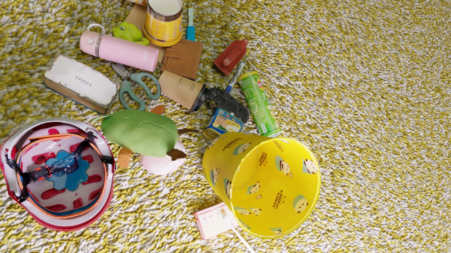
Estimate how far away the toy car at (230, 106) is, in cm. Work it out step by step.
Edge pixels: (206, 93), (250, 114)
Actual span parallel to the image plane ≈ 15.0 cm
Span in the image = √((250 − 206)² + (114 − 93)²) = 49 px
Focal length ≈ 320 px
Depth = focal length × actual span ÷ span in the image = 320 × 15.0 ÷ 49 = 98.0 cm
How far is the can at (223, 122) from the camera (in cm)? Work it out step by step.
Edge pixels: (211, 115), (241, 131)
Actual span parallel to the image plane ≈ 9.9 cm
Span in the image = √((241 − 211)² + (131 − 115)²) = 34 px
Depth = focal length × actual span ÷ span in the image = 320 × 9.9 ÷ 34 = 93.2 cm
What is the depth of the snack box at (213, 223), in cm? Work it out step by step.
Edge pixels: (198, 226), (232, 213)
Actual span parallel to the image plane ≈ 10.2 cm
Span in the image = √((232 − 198)² + (226 − 213)²) = 36 px
Depth = focal length × actual span ÷ span in the image = 320 × 10.2 ÷ 36 = 90.7 cm
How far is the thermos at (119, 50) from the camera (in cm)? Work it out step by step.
Edge pixels: (81, 35), (157, 62)
Actual span parallel to the image plane ≈ 21.8 cm
Span in the image = √((157 − 81)² + (62 − 35)²) = 81 px
Depth = focal length × actual span ÷ span in the image = 320 × 21.8 ÷ 81 = 86.1 cm
